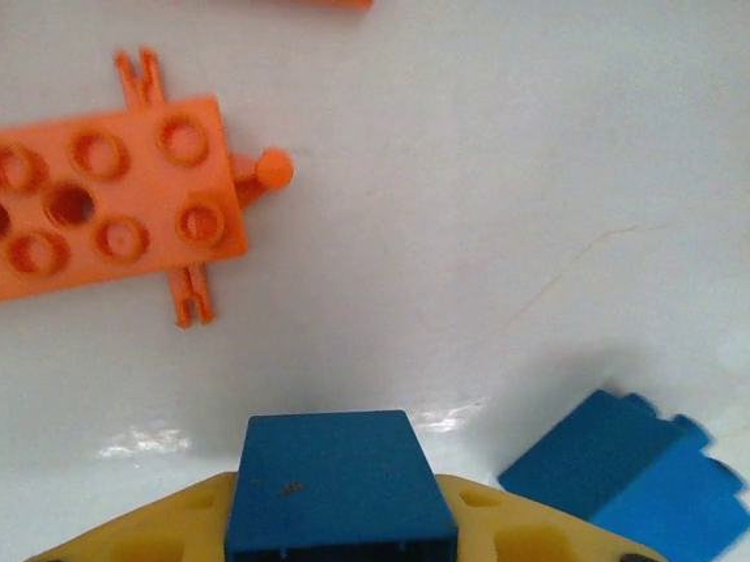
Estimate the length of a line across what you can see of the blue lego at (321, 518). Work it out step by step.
True span ≈ 3.1 cm
Endpoints: (230, 518), (452, 518)
Span in the image = 452 - 230 = 222 px
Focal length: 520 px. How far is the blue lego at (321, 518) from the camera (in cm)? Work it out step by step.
Depth = focal length * true span / span in the image = 520 * 3.1 / 222 = 7.3 cm
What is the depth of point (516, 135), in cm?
12.6
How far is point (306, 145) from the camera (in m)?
0.120
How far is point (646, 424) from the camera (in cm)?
12.0
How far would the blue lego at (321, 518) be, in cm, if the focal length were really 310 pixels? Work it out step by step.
Depth = focal length * true span / span in the image = 310 * 3.1 / 222 = 4.3 cm
